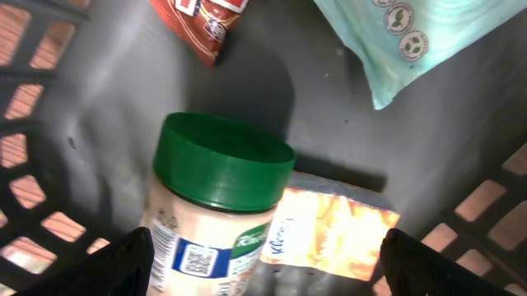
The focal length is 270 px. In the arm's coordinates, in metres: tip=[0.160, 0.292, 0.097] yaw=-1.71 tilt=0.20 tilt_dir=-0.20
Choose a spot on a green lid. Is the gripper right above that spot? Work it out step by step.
Green lid: pixel (224, 163)
Where the gripper would land: (262, 214)
Offset right in the image ~ -0.015 m
Offset up in the image ~ 0.025 m
Image right, in the arm's axes = (cos(yaw), sin(yaw)) = (cos(-1.71), sin(-1.71)) = (-0.139, -0.990)
Image up, in the arm's axes = (-sin(yaw), cos(yaw)) = (0.990, -0.139)
Move = offset right * image right + offset up * image up = -0.015 * (-0.139, -0.990) + 0.025 * (0.990, -0.139) = (0.027, 0.011) m
New position = tip + move = (0.160, 0.292) + (0.027, 0.011) = (0.187, 0.303) m
Length of the move = sqrt(0.027**2 + 0.011**2) = 0.029 m
Lined up (within 0.02 m)? 0.029 >= 0.02, so no
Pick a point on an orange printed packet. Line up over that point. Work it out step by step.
Orange printed packet: pixel (335, 217)
Where the gripper would land: (262, 214)
Offset right in the image ~ 0.042 m
Offset up in the image ~ -0.019 m
Image right, in the arm's axes = (cos(yaw), sin(yaw)) = (cos(-1.71), sin(-1.71)) = (-0.139, -0.990)
Image up, in the arm's axes = (-sin(yaw), cos(yaw)) = (0.990, -0.139)
Move = offset right * image right + offset up * image up = 0.042 * (-0.139, -0.990) + (-0.019) * (0.990, -0.139) = (-0.025, -0.039) m
New position = tip + move = (0.160, 0.292) + (-0.025, -0.039) = (0.135, 0.253) m
Length of the move = sqrt((-0.025)**2 + (-0.039)**2) = 0.046 m
Lined up before moving (within 0.02 m)? 0.046 >= 0.02, so no
